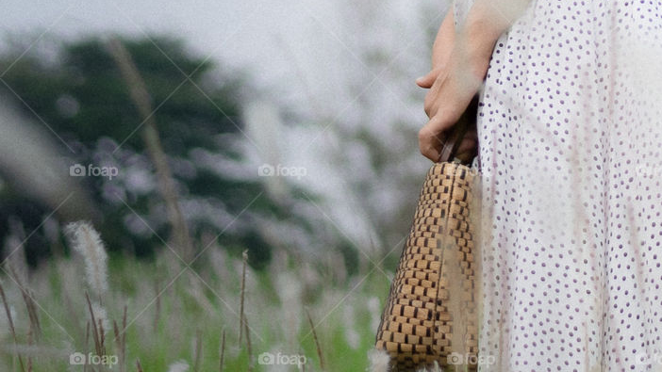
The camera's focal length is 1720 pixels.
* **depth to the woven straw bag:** 1.9 metres
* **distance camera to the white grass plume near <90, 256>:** 1.8 metres
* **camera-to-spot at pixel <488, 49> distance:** 2.0 metres
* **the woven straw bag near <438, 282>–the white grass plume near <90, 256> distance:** 0.4 metres
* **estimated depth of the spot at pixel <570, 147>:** 1.9 metres
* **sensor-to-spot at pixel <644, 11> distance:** 1.9 metres
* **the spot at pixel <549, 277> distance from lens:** 1.9 metres
